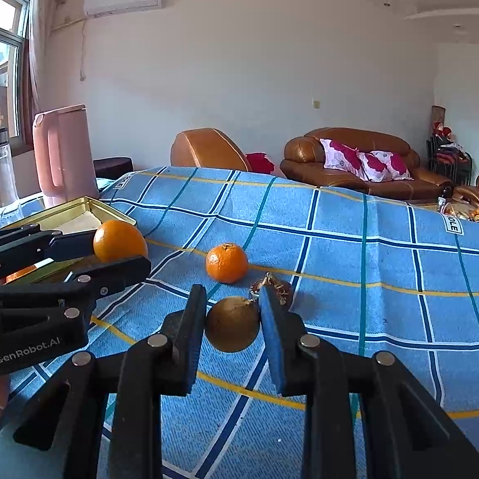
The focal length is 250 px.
Could you tell me whether the orange near <226, 262> would fit into a gap 3.6 in wide? (yes/no)
Yes.

Depth-wise, the brown round fruit near <233, 321> or the orange near <226, 262>: which comes first? Use a full sentence.
In this photo, of the brown round fruit near <233, 321> and the orange near <226, 262>, the one closer to the camera is the brown round fruit.

How far is the brown round fruit near <233, 321> located from the orange near <226, 262>? Roughly is fine. Use a full sentence.
Taking depth into account, the brown round fruit near <233, 321> and the orange near <226, 262> are 6 in apart.

